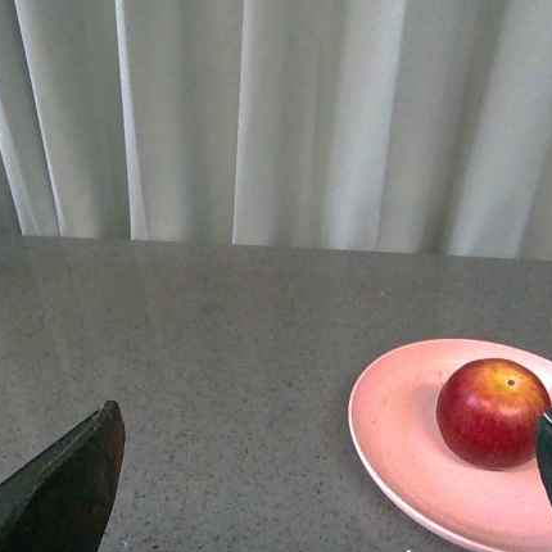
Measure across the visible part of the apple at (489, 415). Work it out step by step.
Real size: about 8.1 cm
Edge pixels: (473, 464), (508, 360)
Apparent size = sqrt((508 - 473)^2 + (464 - 360)^2) = 110 px
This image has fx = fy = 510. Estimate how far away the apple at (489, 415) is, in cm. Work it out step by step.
Distance = focal length * real size / apparent size = 510 * 8.1 / 110 = 37.6 cm
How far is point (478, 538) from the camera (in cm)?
33.5
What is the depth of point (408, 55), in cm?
57.6
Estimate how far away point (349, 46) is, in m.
0.598
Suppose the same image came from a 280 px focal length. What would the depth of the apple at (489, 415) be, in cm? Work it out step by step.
Distance = focal length * real size / apparent size = 280 * 8.1 / 110 = 20.6 cm
